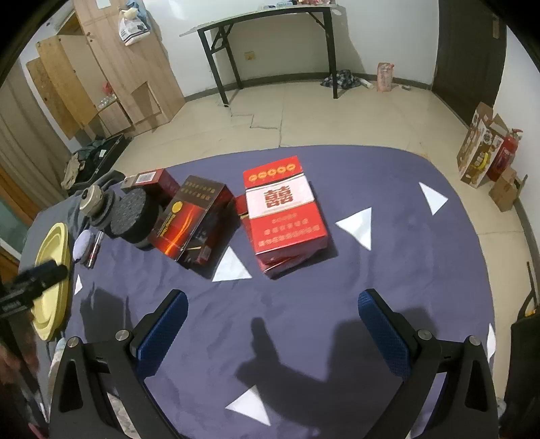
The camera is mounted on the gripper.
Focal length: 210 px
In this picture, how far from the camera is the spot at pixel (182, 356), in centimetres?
19 centimetres

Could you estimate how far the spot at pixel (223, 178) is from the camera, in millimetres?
291 millimetres

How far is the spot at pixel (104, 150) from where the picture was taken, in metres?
1.41 metres

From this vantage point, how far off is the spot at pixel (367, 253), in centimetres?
19 centimetres

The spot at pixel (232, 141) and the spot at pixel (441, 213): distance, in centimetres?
139 centimetres

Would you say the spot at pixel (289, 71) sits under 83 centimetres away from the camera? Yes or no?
No

